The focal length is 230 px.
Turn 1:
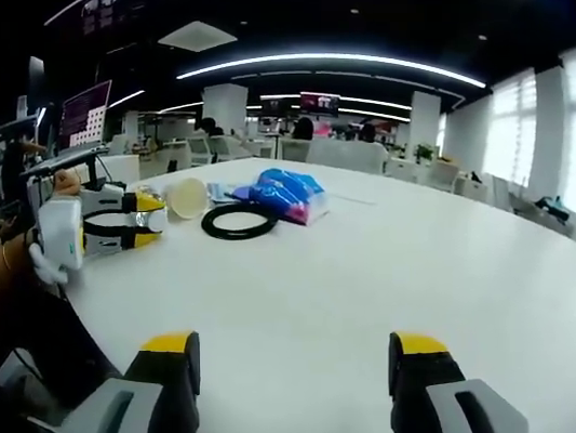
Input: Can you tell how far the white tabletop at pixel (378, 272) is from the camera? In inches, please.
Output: 10.6 inches
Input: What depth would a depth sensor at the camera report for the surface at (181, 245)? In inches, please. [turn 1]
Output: 11.6 inches
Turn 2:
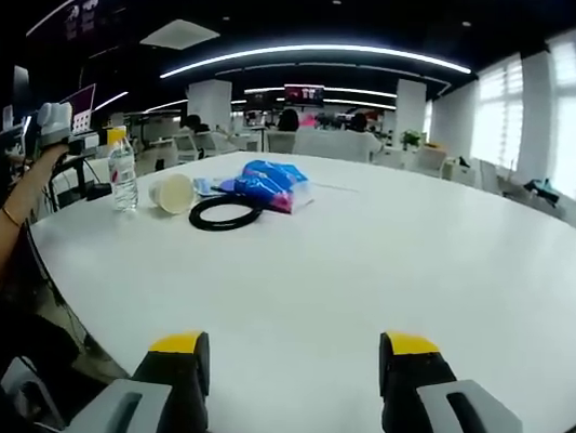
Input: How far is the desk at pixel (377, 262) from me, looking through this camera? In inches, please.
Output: 10.6 inches
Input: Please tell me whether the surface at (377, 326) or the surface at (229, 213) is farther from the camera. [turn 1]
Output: the surface at (229, 213)
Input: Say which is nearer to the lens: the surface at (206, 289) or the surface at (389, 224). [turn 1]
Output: the surface at (206, 289)
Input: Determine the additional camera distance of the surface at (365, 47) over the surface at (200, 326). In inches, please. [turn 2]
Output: 118.0 inches
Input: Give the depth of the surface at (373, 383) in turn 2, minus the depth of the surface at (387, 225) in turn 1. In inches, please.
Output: -12.1 inches
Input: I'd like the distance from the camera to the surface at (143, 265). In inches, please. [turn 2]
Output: 9.2 inches
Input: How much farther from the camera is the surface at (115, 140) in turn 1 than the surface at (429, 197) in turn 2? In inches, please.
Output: 60.8 inches
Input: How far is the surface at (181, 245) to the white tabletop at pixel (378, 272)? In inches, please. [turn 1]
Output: 10.6 inches
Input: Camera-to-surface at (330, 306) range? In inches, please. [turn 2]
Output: 7.7 inches
